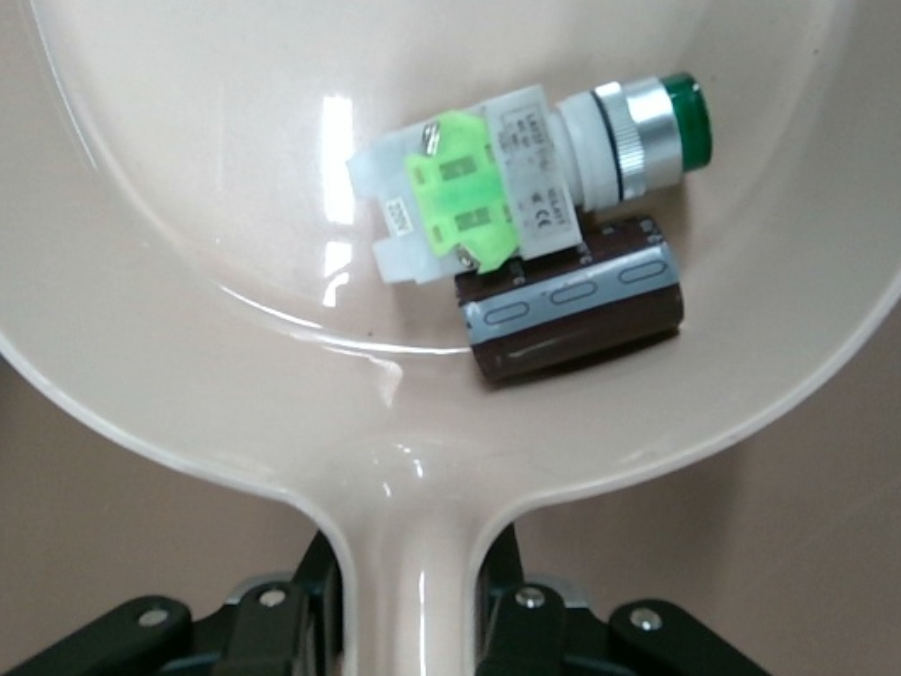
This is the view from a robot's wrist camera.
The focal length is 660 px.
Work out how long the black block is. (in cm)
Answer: 5.7
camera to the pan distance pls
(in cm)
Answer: 18.0
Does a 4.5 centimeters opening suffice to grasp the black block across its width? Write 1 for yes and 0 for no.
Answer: 1
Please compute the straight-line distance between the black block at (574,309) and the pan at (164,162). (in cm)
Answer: 11.9
